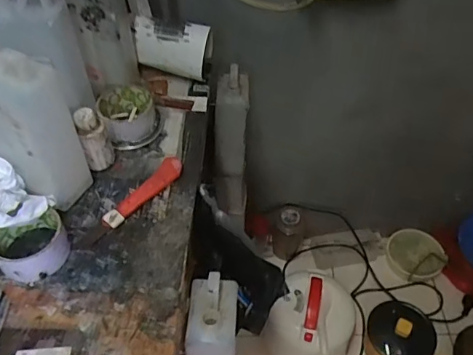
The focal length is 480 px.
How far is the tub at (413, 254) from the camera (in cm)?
146.3
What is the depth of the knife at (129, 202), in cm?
63.4
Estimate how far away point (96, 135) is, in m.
0.633
